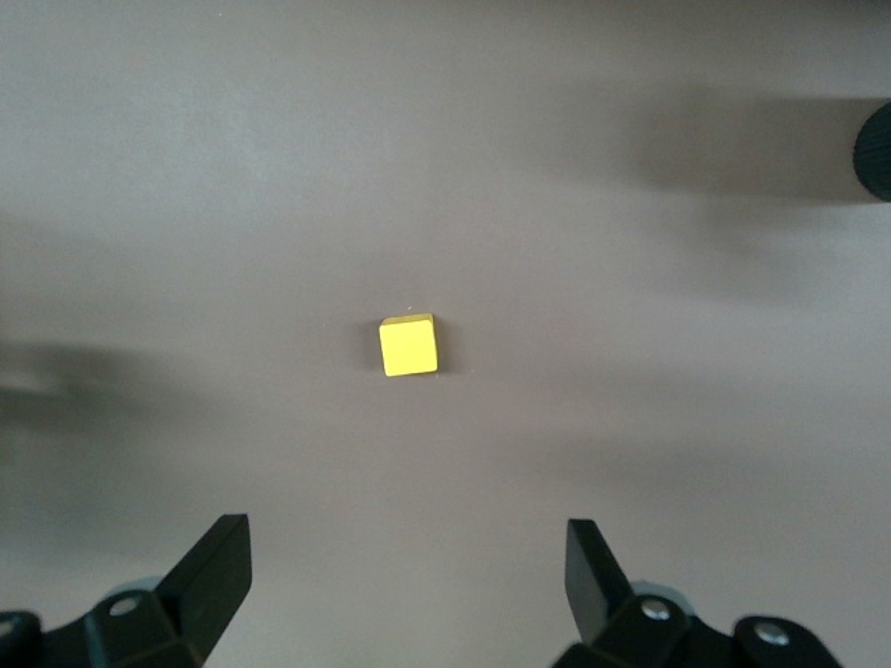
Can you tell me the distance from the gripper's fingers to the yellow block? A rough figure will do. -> 35 centimetres
